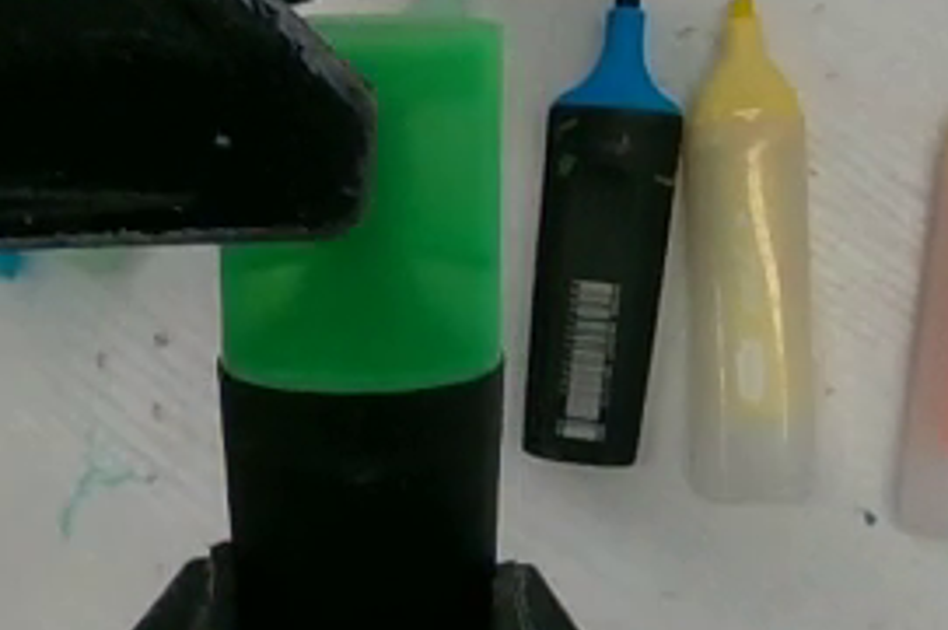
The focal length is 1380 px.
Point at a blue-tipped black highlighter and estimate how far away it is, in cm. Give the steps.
Pixel: (617, 131)
Opposite edges: (543, 219), (668, 229)
Apparent size = √((668 - 543)² + (229 - 219)²) = 125 px
True size ≈ 2.5 cm
Depth = focal length × true size / apparent size = 1380 × 2.5 / 125 = 27.6 cm
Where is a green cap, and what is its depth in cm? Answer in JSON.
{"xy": [386, 306], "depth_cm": 12.3}
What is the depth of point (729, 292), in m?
0.275
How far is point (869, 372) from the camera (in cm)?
28.2
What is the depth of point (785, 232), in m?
0.273
